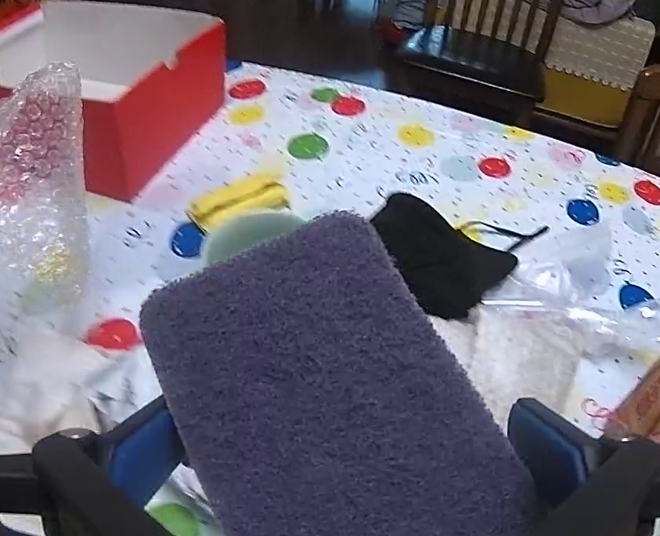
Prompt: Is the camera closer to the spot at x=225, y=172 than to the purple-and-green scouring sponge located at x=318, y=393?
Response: No

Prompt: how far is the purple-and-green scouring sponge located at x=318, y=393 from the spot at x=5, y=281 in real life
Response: 0.414 meters

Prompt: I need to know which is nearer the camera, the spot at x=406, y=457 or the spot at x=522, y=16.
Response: The spot at x=406, y=457

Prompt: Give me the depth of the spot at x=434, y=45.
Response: 1.626 meters

